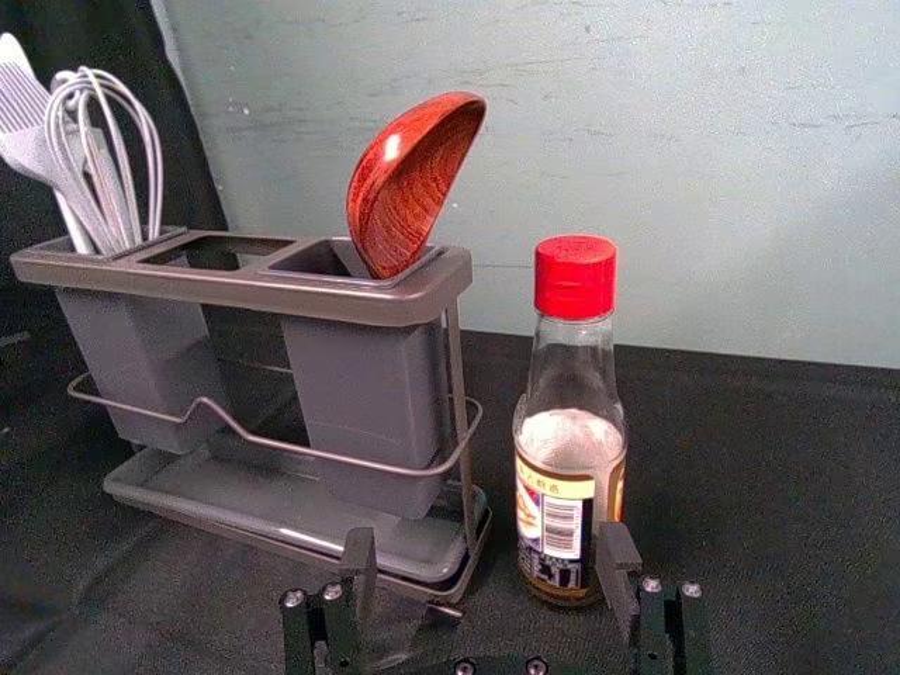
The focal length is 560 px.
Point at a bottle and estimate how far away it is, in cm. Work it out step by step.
Position in the image: (570, 418)
Endpoints: (513, 420), (623, 420)
Span in pixels = 623 - 513 = 110 px
Physical span ≈ 4.3 cm
Distance = focal length × physical span / span in pixels = 560 × 4.3 / 110 = 21.9 cm
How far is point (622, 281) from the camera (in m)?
0.76
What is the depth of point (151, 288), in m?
0.24
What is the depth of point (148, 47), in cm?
77.3
